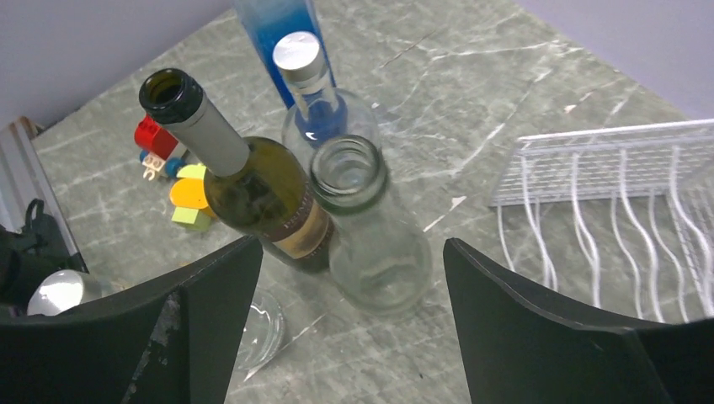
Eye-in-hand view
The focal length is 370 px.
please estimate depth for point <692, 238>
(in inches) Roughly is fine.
15 in.

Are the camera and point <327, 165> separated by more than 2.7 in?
Yes.

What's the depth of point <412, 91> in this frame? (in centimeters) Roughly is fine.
51 cm.

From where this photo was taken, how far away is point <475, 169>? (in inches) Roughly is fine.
18 in.

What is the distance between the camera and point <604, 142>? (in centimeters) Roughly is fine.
31 cm.

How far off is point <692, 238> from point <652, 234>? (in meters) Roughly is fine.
0.04 m.

